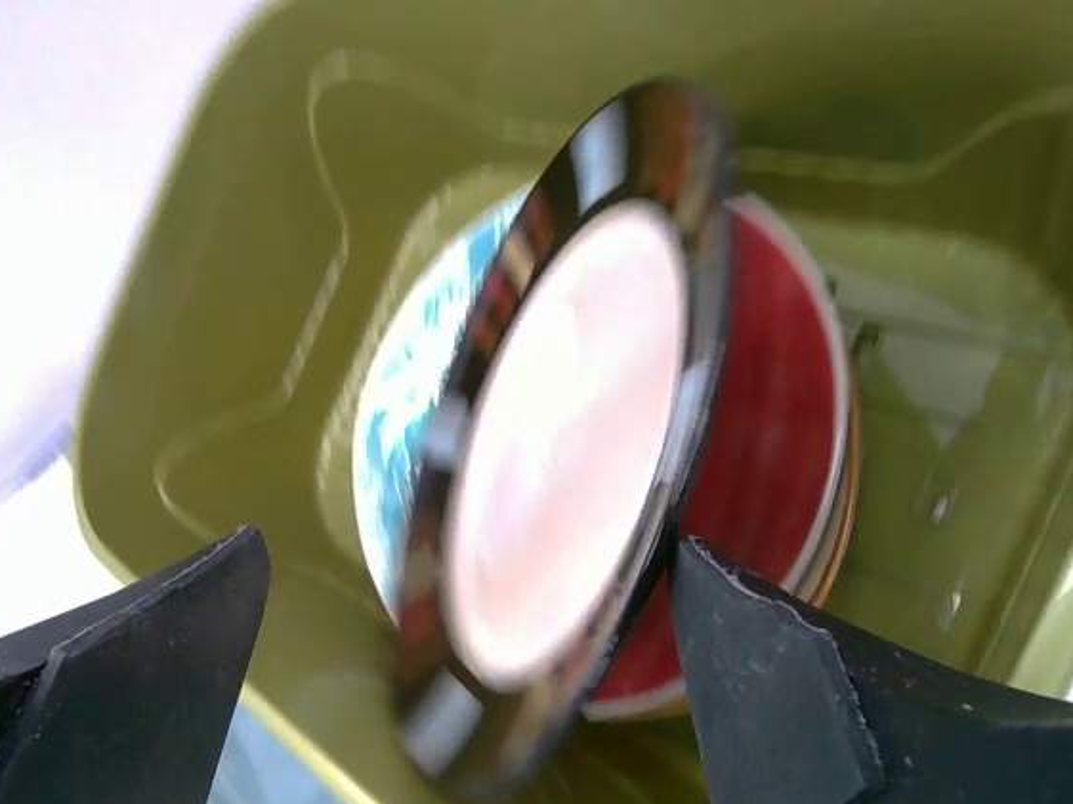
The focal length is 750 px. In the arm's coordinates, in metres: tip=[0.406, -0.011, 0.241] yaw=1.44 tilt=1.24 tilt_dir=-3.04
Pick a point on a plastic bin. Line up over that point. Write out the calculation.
Plastic bin: pixel (926, 134)
Spot straight below the gripper: (760, 623)
Gap right in the picture: about 0.090 m
Gap up in the picture: about 0.147 m
Picture right, in the arm's axes = (cos(yaw), sin(yaw)) = (cos(1.44), sin(1.44)) = (0.130, 0.991)
Picture up, in the arm's axes = (-sin(yaw), cos(yaw)) = (-0.991, 0.130)
Move = gap right * picture right + gap up * picture up = 0.090 * (0.130, 0.991) + 0.147 * (-0.991, 0.130) = (-0.134, 0.108) m
Target = tip + move = (0.406, -0.011) + (-0.134, 0.108) = (0.272, 0.097) m
Distance to move = sqrt((-0.134)^2 + 0.108^2) = 0.172 m
Lined up before moving (within 0.02 m)? 0.172 >= 0.02, so no
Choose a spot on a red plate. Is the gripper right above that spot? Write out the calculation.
Red plate: pixel (770, 472)
Spot straight below the gripper: (760, 623)
Gap right in the picture: about 0.037 m
Gap up in the picture: about 0.033 m
Picture right, in the arm's axes = (cos(yaw), sin(yaw)) = (cos(1.44), sin(1.44)) = (0.130, 0.991)
Picture up, in the arm's axes = (-sin(yaw), cos(yaw)) = (-0.991, 0.130)
Move = gap right * picture right + gap up * picture up = 0.037 * (0.130, 0.991) + 0.033 * (-0.991, 0.130) = (-0.028, 0.041) m
Target = tip + move = (0.406, -0.011) + (-0.028, 0.041) = (0.378, 0.030) m
Distance to move = sqrt((-0.028)^2 + 0.041^2) = 0.050 m
Lined up (within 0.02 m)? 0.050 >= 0.02, so no
